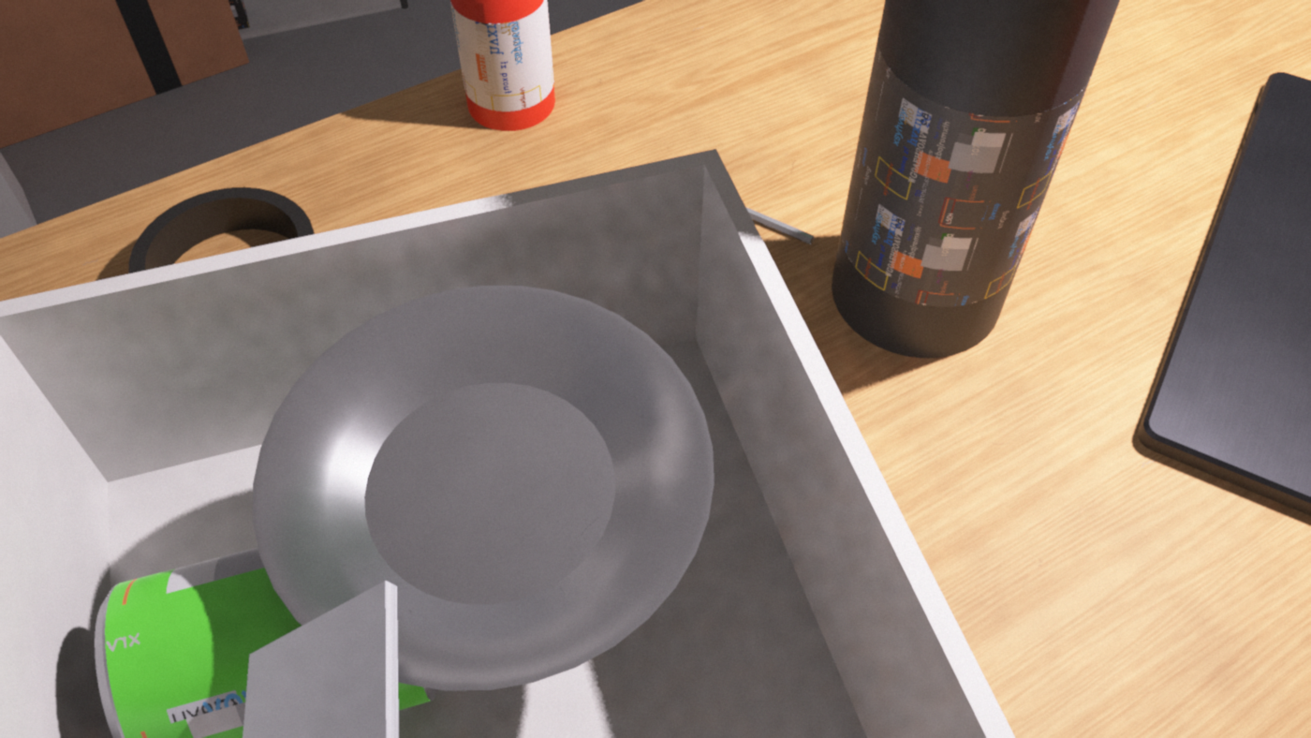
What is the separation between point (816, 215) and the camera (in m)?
0.628

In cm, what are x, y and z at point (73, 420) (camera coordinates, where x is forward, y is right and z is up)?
(48.2, -24.7, -2.2)

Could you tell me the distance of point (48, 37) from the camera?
6.414ft

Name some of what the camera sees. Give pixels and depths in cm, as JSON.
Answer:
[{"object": "plate", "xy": [487, 482], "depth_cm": 42.8}]

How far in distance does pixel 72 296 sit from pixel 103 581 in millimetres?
127

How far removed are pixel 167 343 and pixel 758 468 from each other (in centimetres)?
25.7

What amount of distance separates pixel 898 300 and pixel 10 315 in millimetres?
376

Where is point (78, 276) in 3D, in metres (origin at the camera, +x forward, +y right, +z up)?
(0.600, -0.305, 0.049)

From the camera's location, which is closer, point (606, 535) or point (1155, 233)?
point (606, 535)

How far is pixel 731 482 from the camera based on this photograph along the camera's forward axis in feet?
1.709

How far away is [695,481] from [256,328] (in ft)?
0.653

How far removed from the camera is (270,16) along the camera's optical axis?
226.2cm

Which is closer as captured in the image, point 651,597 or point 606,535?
point 651,597

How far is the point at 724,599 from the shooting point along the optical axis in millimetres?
486

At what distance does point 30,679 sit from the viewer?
15.14 inches

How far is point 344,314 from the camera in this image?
48.2 cm

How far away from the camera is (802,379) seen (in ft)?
1.376
